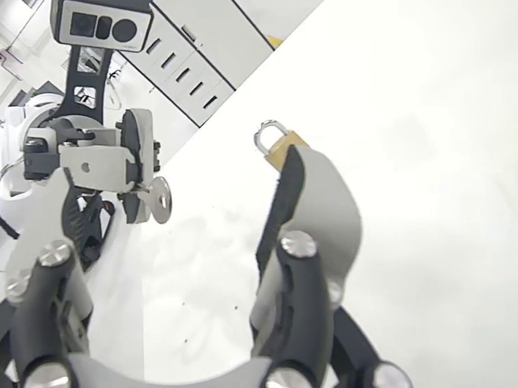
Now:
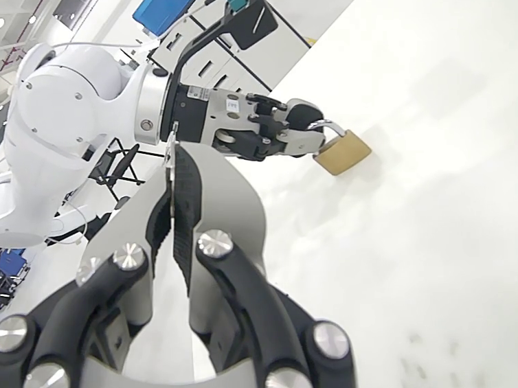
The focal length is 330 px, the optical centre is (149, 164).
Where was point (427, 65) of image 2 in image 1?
[381, 84]
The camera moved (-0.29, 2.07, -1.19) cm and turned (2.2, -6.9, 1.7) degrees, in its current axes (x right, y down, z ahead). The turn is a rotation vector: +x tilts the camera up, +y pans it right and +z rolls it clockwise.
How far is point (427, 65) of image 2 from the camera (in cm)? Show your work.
Match in image 1: (381, 84)
Lens distortion: too large to triangulate
Estimated depth ≈ 31.2 cm
